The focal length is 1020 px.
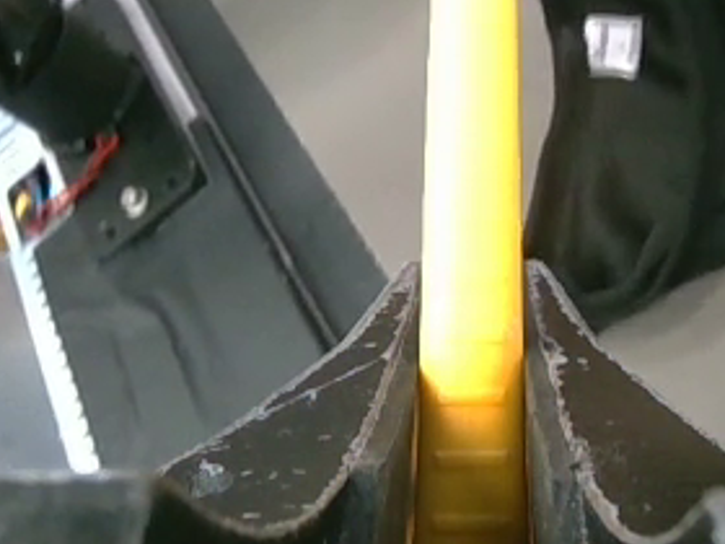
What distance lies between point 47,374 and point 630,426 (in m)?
0.473

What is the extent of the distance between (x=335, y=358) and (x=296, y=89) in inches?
16.97

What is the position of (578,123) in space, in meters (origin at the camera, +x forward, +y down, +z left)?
(0.383, -0.057, -0.083)

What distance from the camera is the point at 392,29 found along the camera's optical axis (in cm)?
50.5

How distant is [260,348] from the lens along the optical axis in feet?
1.517

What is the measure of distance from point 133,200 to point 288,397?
1.505 ft

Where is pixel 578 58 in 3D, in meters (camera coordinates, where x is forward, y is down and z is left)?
(0.379, -0.082, -0.083)

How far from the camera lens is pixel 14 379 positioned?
21.28 inches

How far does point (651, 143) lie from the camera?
36.6 cm

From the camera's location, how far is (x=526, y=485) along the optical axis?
0.338 ft

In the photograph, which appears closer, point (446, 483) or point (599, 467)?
point (599, 467)

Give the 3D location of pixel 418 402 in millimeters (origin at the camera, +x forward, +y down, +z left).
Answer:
(104, 13, -6)

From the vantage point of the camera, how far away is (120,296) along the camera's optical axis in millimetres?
520

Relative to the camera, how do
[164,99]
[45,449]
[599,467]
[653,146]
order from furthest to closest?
[164,99] > [45,449] > [653,146] > [599,467]

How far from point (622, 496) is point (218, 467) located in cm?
3.1

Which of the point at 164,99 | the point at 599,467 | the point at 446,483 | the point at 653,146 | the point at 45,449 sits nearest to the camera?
the point at 599,467

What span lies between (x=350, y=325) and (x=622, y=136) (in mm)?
150

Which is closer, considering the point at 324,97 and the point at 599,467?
the point at 599,467

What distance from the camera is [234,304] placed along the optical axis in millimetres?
481

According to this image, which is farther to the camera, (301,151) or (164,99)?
(164,99)

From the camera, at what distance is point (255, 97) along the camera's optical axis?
1.784ft

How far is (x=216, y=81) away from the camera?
1.857ft

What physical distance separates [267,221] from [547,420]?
420mm
